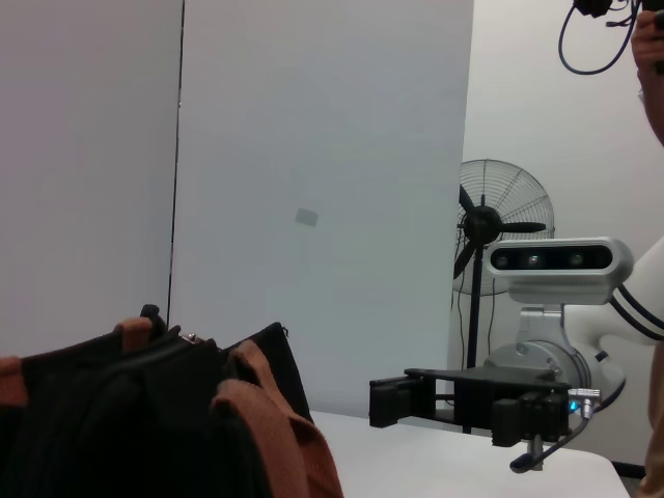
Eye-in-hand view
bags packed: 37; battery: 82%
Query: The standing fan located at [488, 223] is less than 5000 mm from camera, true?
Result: yep
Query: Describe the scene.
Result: A black bag with brown straps sits at the lower left of a white table, with a white robot arm carrying a black gripper and a camera on the right. Behind them are pale panels and a black fan, and part of a person shows at the right edge.
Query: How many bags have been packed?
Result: 37 bags have been packed.
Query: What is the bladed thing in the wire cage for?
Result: Moving air to cool people
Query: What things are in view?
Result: Bag, robot arm, gripper, camera, fan, table, panels, cables, part of a person
